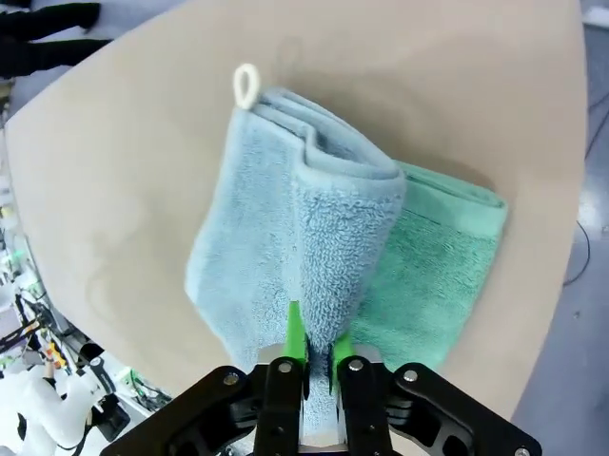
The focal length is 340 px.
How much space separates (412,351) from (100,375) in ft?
3.275

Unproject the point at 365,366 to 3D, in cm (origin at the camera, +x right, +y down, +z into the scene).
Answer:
(1.9, 4.2, 10.1)

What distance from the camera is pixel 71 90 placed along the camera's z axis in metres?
0.407

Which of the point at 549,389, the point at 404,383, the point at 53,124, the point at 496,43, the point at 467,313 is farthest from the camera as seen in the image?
the point at 549,389

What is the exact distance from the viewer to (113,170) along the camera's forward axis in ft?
1.311

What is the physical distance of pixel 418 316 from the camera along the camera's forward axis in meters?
0.225

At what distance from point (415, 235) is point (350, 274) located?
104mm

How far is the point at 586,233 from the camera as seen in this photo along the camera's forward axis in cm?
82.3

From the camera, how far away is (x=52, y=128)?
1.576ft

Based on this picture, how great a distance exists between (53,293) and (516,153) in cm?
111.7

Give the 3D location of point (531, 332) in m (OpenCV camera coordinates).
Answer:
(0.169, 0.074, 0.212)

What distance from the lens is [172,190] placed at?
0.348m

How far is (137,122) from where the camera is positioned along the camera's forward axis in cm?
34.3

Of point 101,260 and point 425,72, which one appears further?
point 101,260

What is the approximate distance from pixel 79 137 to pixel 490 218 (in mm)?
529

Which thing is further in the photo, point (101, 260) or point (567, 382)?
point (567, 382)

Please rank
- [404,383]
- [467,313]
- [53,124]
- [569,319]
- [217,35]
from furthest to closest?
[569,319]
[53,124]
[217,35]
[467,313]
[404,383]

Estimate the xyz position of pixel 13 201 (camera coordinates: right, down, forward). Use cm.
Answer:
(-158.7, -16.9, 138.7)

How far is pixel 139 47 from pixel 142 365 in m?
0.567

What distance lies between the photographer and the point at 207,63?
0.885 ft

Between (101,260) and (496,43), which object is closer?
(496,43)

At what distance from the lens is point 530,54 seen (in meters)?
0.154

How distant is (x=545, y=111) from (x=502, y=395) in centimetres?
22.9
